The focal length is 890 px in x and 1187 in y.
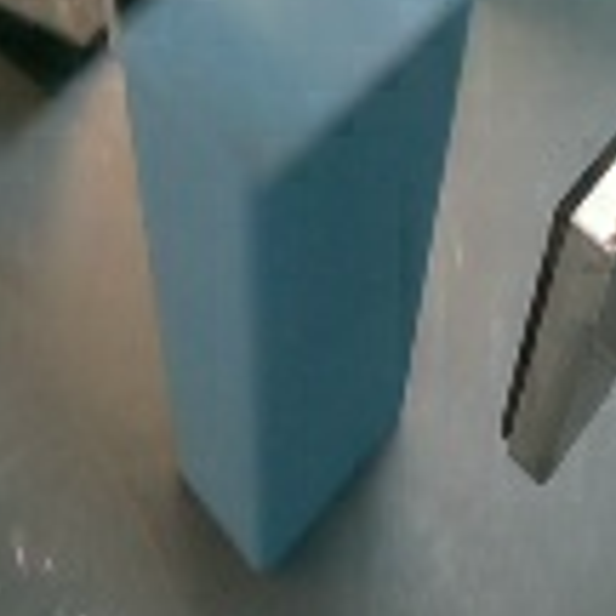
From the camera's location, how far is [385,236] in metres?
0.159

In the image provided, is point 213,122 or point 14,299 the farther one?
point 14,299

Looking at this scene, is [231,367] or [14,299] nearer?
[231,367]

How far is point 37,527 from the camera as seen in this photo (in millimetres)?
206

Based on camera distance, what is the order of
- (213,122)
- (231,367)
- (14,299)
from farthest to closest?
(14,299) → (231,367) → (213,122)

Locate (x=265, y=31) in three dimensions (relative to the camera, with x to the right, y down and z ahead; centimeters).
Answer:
(-0.6, -3.1, 13.3)

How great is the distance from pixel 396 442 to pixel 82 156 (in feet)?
0.361

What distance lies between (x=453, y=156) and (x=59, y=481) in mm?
129

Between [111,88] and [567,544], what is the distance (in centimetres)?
16.2

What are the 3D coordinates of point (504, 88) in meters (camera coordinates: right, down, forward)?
(0.059, -0.049, 0.271)

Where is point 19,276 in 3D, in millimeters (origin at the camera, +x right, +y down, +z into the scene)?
(-77, -6, 237)

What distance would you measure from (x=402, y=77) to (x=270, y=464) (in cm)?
6.4

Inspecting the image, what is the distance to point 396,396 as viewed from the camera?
0.208 meters

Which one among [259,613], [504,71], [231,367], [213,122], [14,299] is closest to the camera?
[213,122]

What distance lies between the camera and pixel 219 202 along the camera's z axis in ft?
0.421

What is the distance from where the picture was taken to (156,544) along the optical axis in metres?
0.205

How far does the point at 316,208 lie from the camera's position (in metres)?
0.135

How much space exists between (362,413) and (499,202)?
0.262 feet

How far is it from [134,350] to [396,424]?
6.8 centimetres

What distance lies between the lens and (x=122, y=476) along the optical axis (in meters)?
0.212

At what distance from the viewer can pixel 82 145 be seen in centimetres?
25.8

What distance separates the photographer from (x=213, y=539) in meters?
0.206
